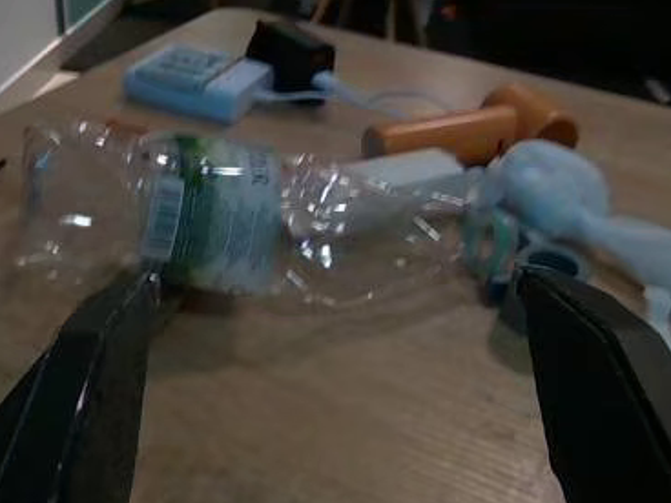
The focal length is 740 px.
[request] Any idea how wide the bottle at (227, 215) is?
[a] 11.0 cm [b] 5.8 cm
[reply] b
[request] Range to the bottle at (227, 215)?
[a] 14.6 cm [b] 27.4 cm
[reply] b
